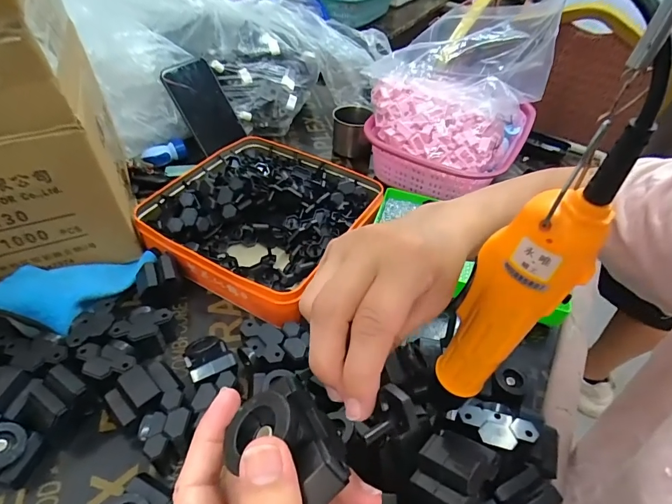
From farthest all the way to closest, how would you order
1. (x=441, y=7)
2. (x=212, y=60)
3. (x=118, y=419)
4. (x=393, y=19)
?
(x=441, y=7) > (x=393, y=19) > (x=212, y=60) > (x=118, y=419)

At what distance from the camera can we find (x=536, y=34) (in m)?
0.577

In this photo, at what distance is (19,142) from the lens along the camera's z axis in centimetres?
34.4

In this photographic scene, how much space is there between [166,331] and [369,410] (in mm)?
318

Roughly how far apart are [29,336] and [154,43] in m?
0.447

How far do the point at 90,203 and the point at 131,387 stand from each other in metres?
0.193

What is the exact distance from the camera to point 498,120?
582 millimetres

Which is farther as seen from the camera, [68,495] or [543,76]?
[543,76]

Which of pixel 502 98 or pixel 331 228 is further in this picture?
pixel 502 98

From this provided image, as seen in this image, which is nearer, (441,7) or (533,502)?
(533,502)

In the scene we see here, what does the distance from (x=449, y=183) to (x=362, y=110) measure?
0.792 ft

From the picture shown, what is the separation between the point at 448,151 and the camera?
1.892 feet

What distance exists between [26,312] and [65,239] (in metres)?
0.081

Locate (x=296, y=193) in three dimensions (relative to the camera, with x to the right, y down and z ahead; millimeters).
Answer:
(-50, -75, 511)

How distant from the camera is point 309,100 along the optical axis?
0.852 metres

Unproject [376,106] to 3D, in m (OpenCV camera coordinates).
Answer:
(0.062, -0.225, 0.626)

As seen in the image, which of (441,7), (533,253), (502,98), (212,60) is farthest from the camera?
(441,7)

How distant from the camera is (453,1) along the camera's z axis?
140.4cm

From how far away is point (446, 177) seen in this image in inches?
22.32

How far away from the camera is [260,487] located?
13.4 centimetres

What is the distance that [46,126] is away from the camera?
1.128 feet

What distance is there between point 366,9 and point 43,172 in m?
0.954

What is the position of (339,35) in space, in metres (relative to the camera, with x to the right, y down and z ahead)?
(0.006, -0.383, 0.713)
